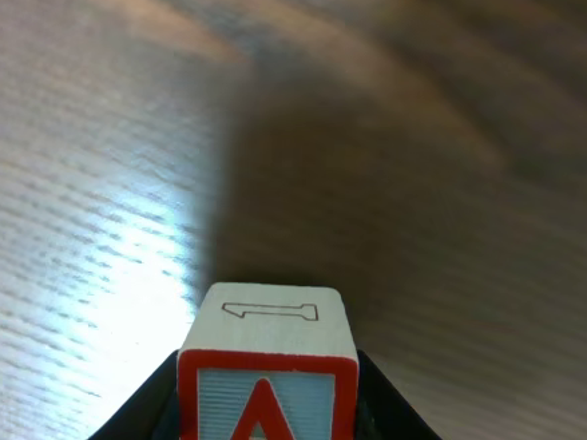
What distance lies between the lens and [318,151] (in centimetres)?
9.5

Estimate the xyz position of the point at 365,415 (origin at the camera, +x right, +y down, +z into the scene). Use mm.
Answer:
(11, 31, 69)

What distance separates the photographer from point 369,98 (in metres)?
0.09

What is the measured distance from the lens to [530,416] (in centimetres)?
11.4

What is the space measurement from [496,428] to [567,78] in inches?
3.37

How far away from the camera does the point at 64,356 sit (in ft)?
0.35

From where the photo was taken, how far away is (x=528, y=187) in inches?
3.89

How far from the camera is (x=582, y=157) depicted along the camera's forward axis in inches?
3.83

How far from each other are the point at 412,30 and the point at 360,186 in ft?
0.11

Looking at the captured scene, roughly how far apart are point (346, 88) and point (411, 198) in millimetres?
28

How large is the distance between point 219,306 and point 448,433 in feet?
0.24

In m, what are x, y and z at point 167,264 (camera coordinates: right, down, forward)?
(-0.030, 0.010, 0.101)

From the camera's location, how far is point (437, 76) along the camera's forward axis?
9.2 cm

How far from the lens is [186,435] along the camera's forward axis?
0.07 meters

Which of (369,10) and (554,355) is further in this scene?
(554,355)

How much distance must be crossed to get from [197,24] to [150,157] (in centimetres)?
3.0

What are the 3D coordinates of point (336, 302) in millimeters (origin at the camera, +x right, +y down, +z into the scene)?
(9, 17, 92)

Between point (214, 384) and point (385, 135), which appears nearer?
point (214, 384)

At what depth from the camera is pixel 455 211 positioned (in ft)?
0.33

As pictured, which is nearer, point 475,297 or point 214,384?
point 214,384

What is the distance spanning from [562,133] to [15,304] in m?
0.13
